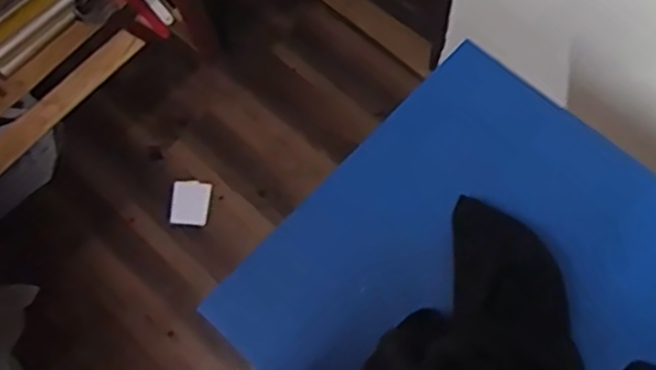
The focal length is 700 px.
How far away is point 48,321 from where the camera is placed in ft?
5.205

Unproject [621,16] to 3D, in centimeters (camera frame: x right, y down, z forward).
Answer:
(48.9, -28.1, 115.3)

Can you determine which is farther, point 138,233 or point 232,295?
point 138,233

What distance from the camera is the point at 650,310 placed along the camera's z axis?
824 mm

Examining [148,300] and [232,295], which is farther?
[148,300]

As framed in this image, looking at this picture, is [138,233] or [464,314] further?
[138,233]

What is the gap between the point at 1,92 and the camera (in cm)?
157.5

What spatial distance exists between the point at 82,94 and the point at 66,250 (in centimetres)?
39.0

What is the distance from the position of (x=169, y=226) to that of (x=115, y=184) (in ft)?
0.579

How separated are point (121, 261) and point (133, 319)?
0.494 ft

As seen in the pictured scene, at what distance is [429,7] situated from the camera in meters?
1.925

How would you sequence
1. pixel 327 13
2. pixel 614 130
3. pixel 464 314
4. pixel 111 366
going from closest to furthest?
1. pixel 464 314
2. pixel 614 130
3. pixel 111 366
4. pixel 327 13

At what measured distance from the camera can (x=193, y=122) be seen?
183.9cm

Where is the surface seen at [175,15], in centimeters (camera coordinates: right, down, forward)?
(-35.3, -39.3, 161.0)

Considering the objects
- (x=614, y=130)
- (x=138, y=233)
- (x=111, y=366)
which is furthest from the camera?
(x=138, y=233)

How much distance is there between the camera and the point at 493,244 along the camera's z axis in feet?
2.604

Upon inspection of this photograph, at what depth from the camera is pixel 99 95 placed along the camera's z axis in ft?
5.910

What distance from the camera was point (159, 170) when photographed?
1779mm

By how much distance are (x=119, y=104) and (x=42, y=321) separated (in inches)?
22.86

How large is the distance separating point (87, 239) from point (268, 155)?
0.489m

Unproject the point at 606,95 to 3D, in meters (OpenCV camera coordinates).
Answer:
(0.508, -0.163, 1.265)

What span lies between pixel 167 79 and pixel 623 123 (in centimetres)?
114.1

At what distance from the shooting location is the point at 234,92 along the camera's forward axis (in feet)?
6.081
